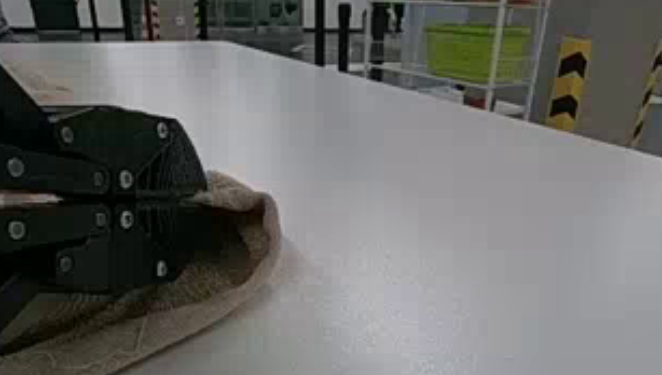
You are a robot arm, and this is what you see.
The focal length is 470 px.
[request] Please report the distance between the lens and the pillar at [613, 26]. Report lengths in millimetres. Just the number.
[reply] 2104
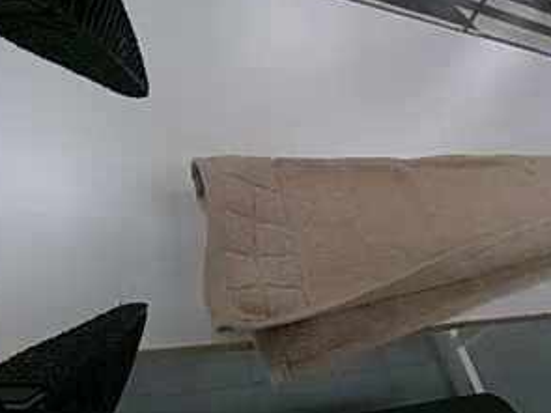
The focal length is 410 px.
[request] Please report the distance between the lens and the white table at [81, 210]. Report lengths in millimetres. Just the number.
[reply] 282
